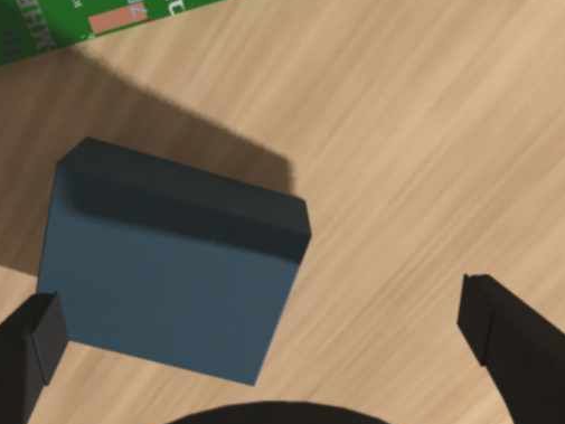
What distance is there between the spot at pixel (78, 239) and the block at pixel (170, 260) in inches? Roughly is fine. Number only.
1
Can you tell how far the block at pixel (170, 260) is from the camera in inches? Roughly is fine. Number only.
6
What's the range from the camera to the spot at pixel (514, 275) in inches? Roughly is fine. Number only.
7
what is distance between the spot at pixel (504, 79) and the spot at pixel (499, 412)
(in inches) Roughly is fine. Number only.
5
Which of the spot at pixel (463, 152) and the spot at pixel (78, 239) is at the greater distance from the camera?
spot at pixel (463, 152)
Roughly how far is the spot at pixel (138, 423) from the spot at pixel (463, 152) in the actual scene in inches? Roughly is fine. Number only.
6
